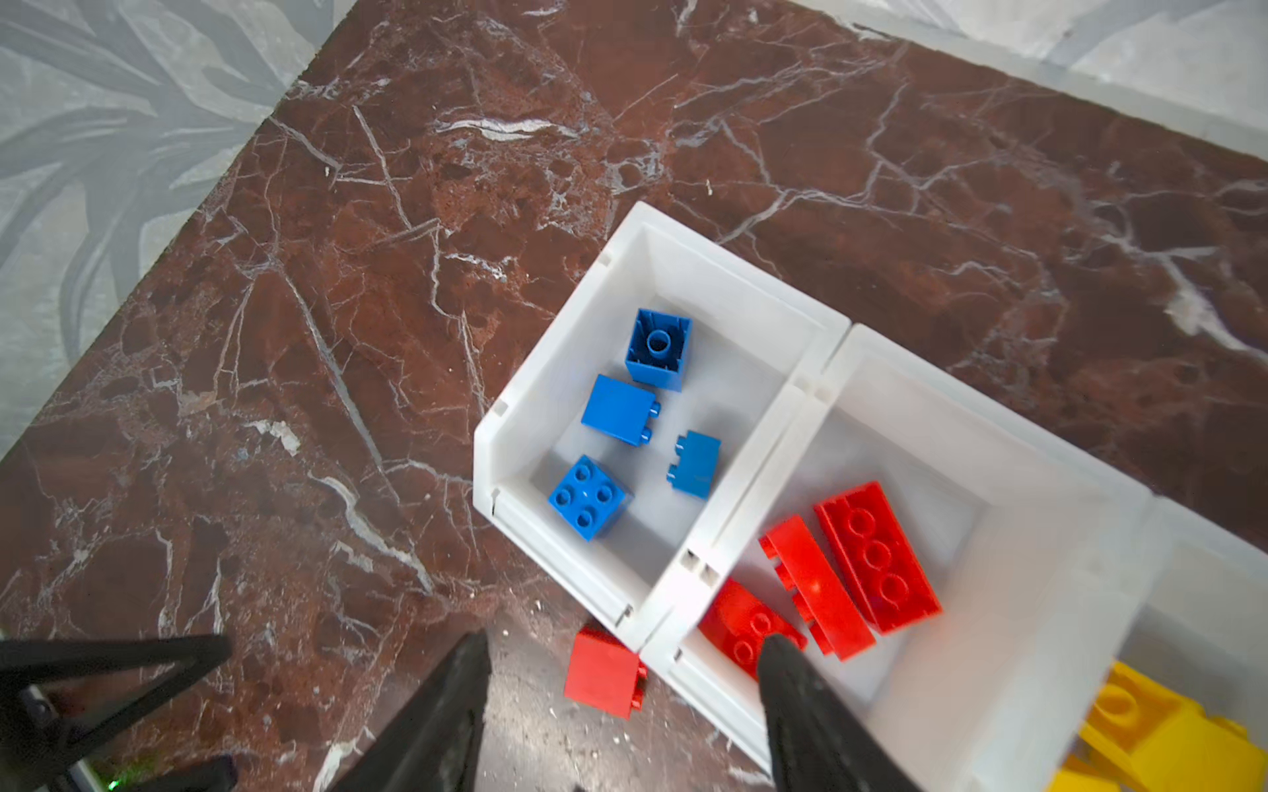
which way does the blue brick near (588, 499) need to move to get to the red lego near (887, 581)? left or right?
1) right 2) left
-> 1
relative to the red lego near (887, 581), is the blue lego near (662, 331) left or right in the picture?
1) right 2) left
-> 2
can you tell me if the blue brick near (588, 499) is down or up from the blue lego near (662, 331) in the picture?
1) up 2) down
-> 2
I need to know whether the blue brick near (588, 499) is narrow enough for fingers that open to 0.045 m. Is it?
1) No 2) Yes
-> 2
Moving the blue lego near (662, 331) toward the red lego near (887, 581): up or down, as seen in the picture?
1) up 2) down
-> 2
